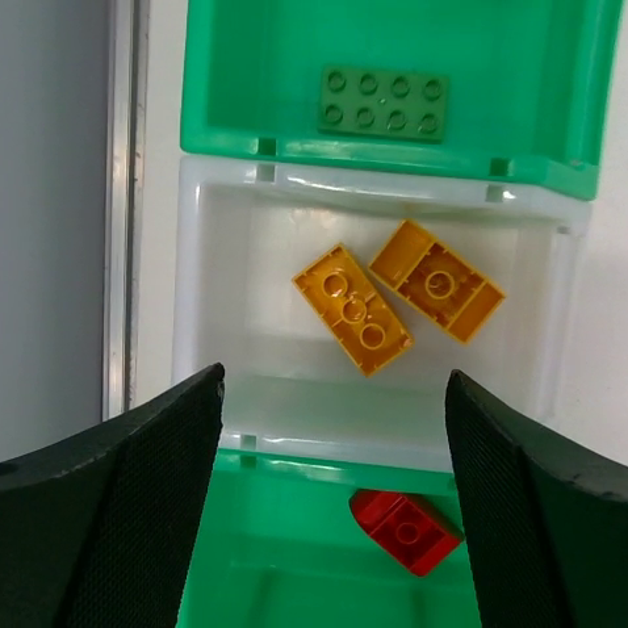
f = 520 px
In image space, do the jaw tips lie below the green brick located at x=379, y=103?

Yes.

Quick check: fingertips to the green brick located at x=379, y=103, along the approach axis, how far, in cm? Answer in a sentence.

To be level with the green brick located at x=379, y=103, the gripper must still advance 16.2 centimeters.

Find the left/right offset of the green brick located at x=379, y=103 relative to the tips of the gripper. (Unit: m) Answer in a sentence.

The lateral shift required before the jaws line up with the green brick located at x=379, y=103 is 0.017 meters right.

